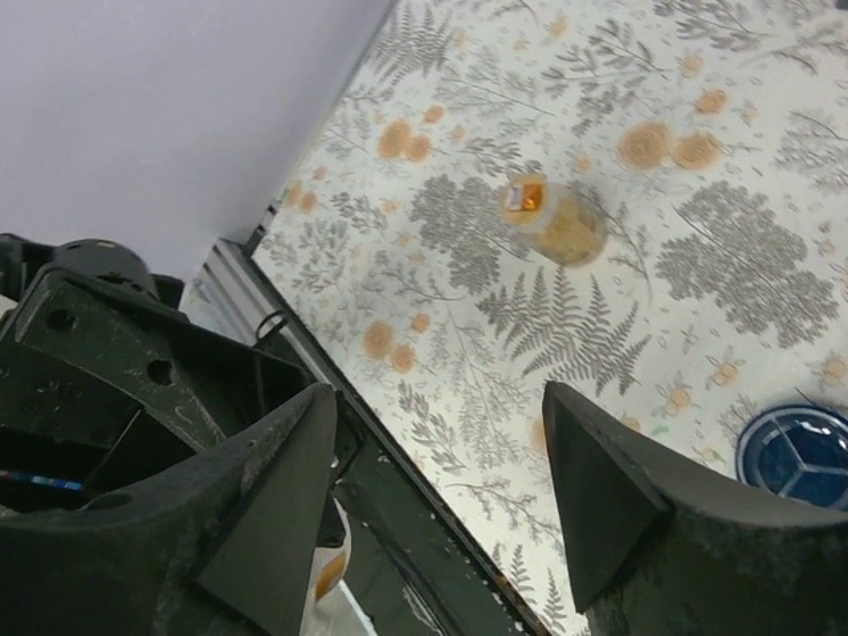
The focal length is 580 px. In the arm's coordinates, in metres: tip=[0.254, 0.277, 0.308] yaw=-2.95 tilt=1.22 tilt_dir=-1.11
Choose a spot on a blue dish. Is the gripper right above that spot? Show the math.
Blue dish: pixel (796, 440)
Where the gripper would land: (709, 441)
Offset right in the picture ≈ 0.052 m
Offset up in the picture ≈ -0.002 m
Picture right, in the arm's axes = (cos(yaw), sin(yaw)) = (cos(-2.95), sin(-2.95)) = (-0.982, -0.190)
Picture up, in the arm's axes = (-sin(yaw), cos(yaw)) = (0.190, -0.982)
Move = offset right · picture right + offset up · picture up = 0.052 · (-0.982, -0.190) + (-0.002) · (0.190, -0.982) = (-0.051, -0.008) m
Target = tip + move = (0.254, 0.277) + (-0.051, -0.008) = (0.203, 0.269) m
Length of the move = √((-0.051)² + (-0.008)²) = 0.052 m
Lined up (within 0.02 m)? 0.052 ≥ 0.02, so no
